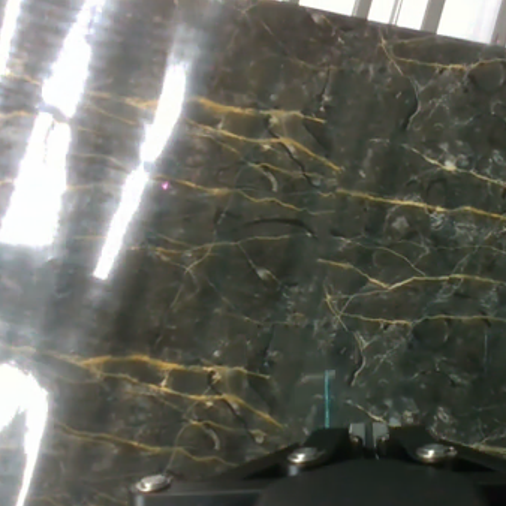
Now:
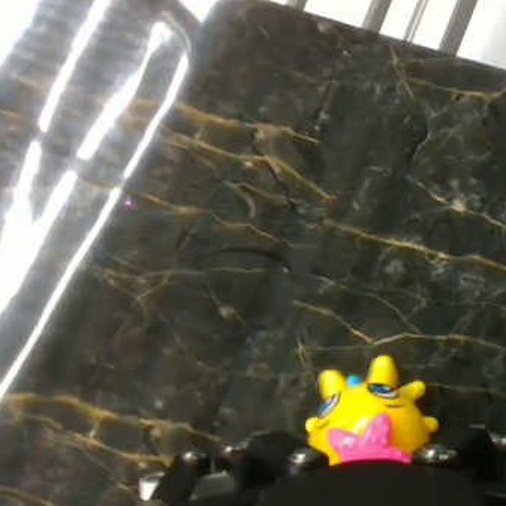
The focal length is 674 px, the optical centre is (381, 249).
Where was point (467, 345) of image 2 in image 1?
[466, 281]
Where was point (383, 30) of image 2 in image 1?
[371, 15]
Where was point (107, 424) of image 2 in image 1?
[175, 374]
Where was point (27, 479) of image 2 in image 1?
[114, 425]
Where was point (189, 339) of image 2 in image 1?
[234, 299]
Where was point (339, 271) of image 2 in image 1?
[354, 231]
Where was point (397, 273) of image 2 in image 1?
[402, 227]
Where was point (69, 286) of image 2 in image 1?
[127, 265]
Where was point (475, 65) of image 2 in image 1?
[453, 40]
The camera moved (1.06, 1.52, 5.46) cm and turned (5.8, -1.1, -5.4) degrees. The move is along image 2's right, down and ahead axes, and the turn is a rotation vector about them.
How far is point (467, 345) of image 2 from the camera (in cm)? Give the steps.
Same point in image 1: (466, 281)
Lens distortion: small
Without the rotation = (466, 281) rotated by (-5.8, 1.1, 5.4) degrees = (473, 359)
Parallax in y = 359 - 345 = 14 px
Pixels from centre = 359 - 249 = 110 px
Depth = (focal length · move down - pixels from centre · move ahead) / parallax = (674 · 1.52 - 110 · 5.46) / 14 = (1024.48 - 600.6) / 14 = 423.88 / 14 = 30.3 cm
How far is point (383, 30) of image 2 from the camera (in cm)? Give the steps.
Same point in image 1: (371, 15)
Lens distortion: small
Without the rotation = (371, 15) rotated by (-5.8, 1.1, 5.4) degrees = (402, 90)
Parallax in y = 90 - 30 = 60 px
Pixels from centre = 90 - 249 = -159 px
Depth = (focal length · move down - pixels from centre · move ahead) / parallax = (674 · 1.52 - (-159) · 5.46) / 60 = (1024.48 - (-868.14)) / 60 = 1892.62 / 60 = 31.5 cm
